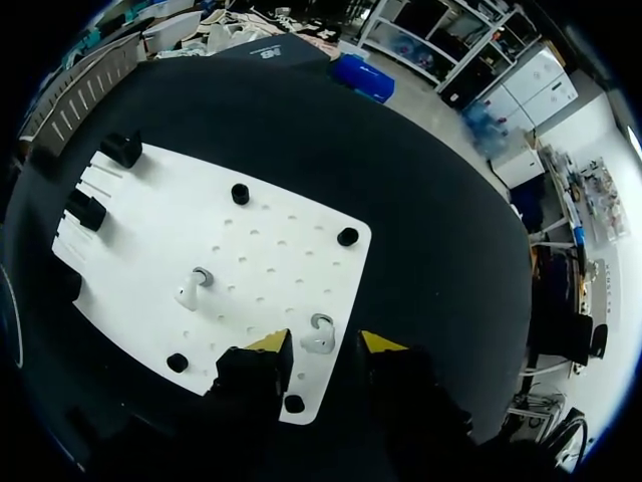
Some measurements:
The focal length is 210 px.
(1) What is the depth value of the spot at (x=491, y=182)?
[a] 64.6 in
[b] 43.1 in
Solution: a
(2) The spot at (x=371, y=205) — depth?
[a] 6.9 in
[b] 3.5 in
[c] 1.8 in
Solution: a
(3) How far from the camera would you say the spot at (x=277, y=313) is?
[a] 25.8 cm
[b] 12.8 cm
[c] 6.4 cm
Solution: b
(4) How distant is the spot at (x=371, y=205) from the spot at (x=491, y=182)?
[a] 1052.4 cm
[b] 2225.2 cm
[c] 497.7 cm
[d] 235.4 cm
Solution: d
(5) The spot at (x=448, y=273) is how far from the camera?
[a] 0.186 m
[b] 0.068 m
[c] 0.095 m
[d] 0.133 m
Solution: a
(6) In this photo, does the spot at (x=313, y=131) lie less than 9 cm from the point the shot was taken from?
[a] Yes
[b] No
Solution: b
